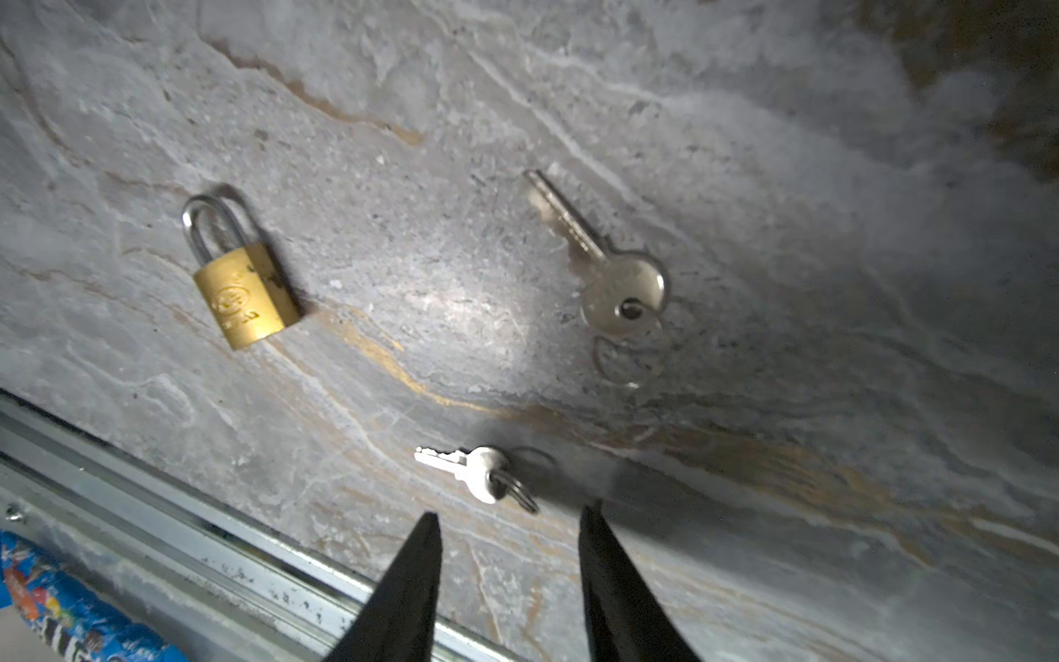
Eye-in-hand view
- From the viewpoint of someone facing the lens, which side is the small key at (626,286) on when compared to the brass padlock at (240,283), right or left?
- Left.
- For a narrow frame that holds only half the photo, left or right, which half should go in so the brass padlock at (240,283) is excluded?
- Right.
